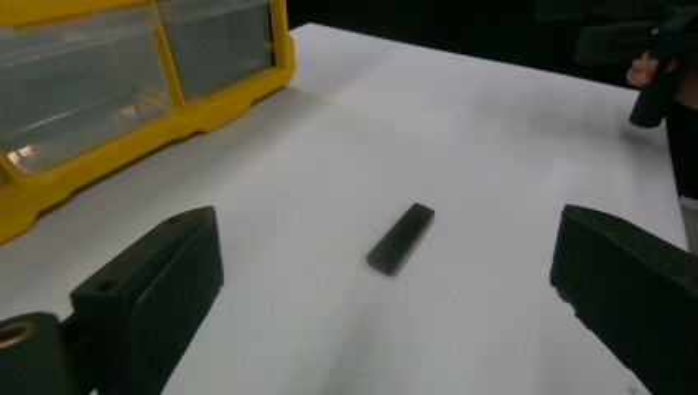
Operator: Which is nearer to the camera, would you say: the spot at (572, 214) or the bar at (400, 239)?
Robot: the spot at (572, 214)
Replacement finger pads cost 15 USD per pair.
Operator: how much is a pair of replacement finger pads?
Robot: 15 USD
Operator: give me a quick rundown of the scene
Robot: A white tabletop seen from between two dark gripper jaws, with a small dark rectangular piece lying in the middle. A yellow-framed case with clear panels sits at the upper left. At the upper right there's some dark equipment and part of a hand, against a dark background.
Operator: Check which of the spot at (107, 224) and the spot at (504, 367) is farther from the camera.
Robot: the spot at (107, 224)
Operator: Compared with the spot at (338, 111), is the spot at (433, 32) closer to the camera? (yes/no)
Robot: no
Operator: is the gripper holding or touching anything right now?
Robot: No, the jaws are open and not touching anything.
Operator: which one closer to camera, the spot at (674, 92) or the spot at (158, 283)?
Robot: the spot at (158, 283)
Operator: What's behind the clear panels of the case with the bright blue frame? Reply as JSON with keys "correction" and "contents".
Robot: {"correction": "the frame is yellow, not blue", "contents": "no items clearly visible"}
